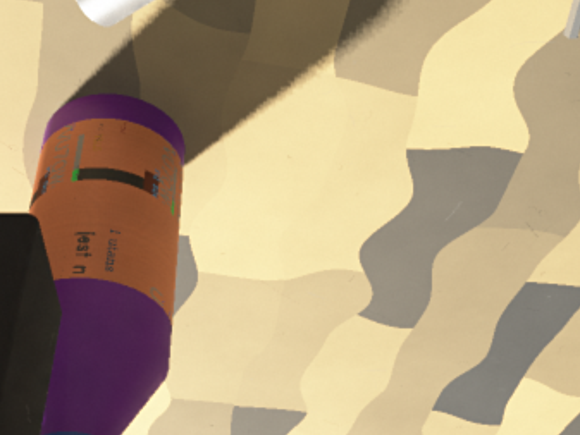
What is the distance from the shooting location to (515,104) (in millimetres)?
437

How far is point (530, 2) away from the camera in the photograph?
39.7 cm

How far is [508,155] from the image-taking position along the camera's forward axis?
46.1 cm

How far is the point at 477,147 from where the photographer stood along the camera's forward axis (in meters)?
0.456

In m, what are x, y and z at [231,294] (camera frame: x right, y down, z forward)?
(-0.031, 0.041, 0.538)

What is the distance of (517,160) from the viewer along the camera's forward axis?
1.521 ft

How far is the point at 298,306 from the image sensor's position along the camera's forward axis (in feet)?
1.794

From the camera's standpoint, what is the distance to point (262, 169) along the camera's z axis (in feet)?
1.526

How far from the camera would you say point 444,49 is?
1.356ft
